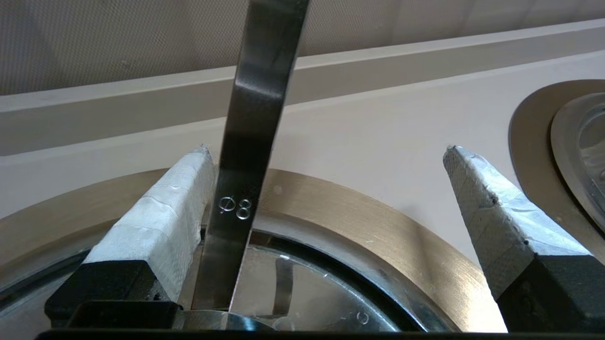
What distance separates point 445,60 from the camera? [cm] 24.1
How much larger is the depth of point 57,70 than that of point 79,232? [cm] 4.5
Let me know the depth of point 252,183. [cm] 10.1
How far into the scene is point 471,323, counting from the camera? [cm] 12.3
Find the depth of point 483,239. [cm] 9.6
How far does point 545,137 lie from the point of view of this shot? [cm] 21.3
